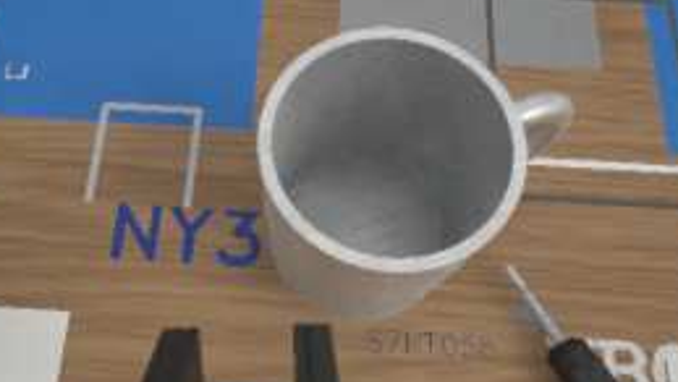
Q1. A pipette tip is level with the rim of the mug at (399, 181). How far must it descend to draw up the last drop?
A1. 8.3 centimetres

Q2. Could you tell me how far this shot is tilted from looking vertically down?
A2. 22°

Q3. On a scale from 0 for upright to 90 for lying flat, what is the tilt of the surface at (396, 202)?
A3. 90°

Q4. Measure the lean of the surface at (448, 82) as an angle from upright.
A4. 0°

